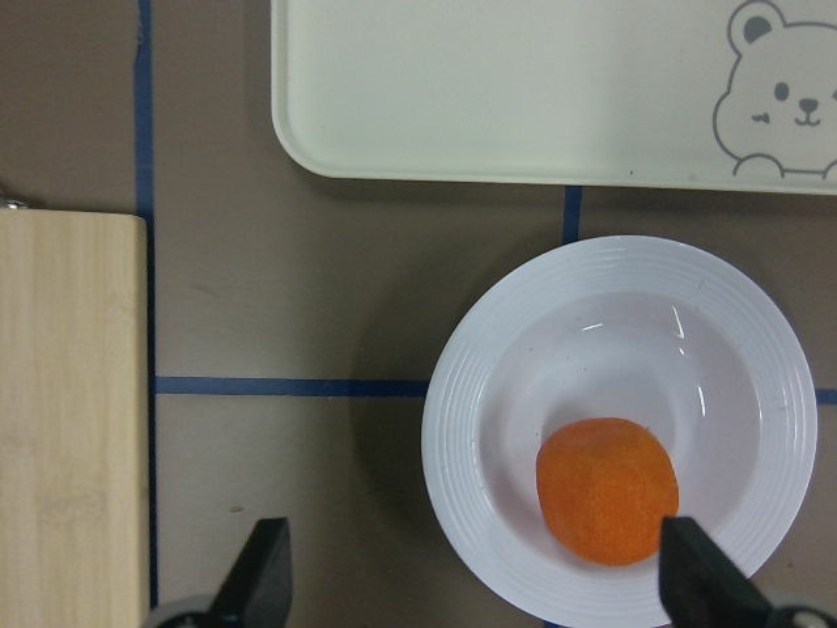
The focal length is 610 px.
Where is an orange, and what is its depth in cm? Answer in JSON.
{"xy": [608, 491], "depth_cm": 30.5}
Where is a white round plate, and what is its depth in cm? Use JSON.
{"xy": [644, 330], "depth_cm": 35.6}
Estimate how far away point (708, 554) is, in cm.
12.7
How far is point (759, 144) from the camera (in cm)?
36.3
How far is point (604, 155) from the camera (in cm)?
35.8
